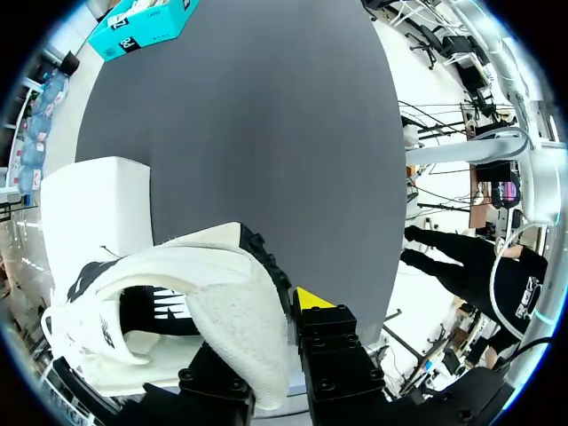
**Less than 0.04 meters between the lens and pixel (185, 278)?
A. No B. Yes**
A

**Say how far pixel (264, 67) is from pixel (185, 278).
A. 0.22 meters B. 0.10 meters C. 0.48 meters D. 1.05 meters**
C

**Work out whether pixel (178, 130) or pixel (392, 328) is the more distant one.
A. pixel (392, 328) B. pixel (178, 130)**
A

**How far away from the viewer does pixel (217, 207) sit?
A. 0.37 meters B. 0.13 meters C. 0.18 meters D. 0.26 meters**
A

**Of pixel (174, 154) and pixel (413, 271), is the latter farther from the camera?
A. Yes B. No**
A

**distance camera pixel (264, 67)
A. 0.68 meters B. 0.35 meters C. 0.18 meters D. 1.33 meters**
B

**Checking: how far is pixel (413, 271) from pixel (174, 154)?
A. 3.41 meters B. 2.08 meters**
B

